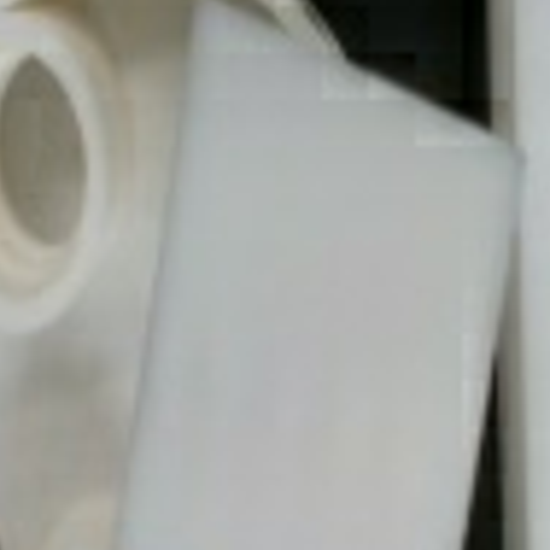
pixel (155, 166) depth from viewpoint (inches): 7.3
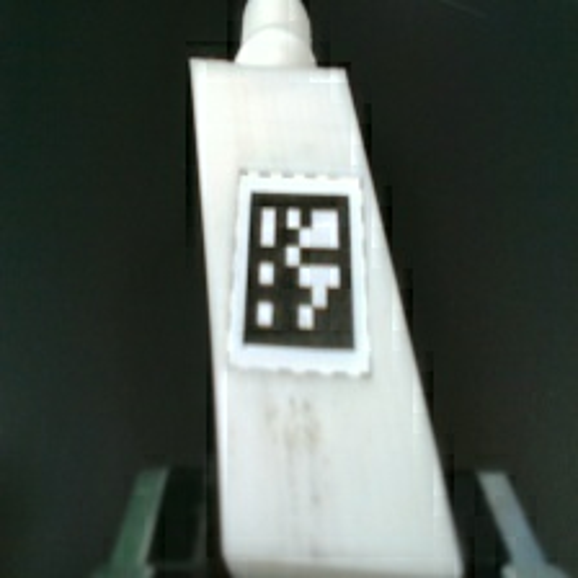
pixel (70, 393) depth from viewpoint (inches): 4.2
